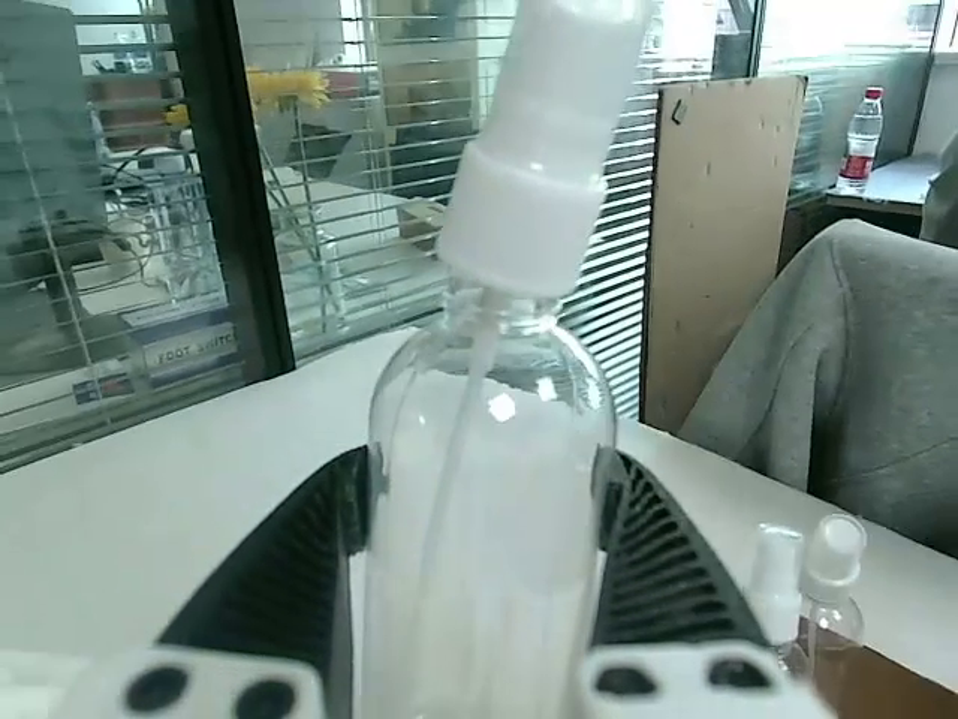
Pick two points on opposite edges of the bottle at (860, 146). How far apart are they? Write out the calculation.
True span ~ 24.6 cm
Endpoints: (850, 190), (875, 87)
Span in pixels = sqrt((875 - 850)**2 + (190 - 87)**2) = 106 px
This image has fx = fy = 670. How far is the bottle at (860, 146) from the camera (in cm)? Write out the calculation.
Distance from the camera = focal length * true span / span in pixels = 670 * 24.6 / 106 = 155.5 cm
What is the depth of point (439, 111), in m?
0.830
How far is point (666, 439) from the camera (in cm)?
59.2
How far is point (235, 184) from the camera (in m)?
0.694
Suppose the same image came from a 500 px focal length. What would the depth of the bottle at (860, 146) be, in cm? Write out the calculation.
Distance from the camera = focal length * true span / span in pixels = 500 * 24.6 / 106 = 116.0 cm
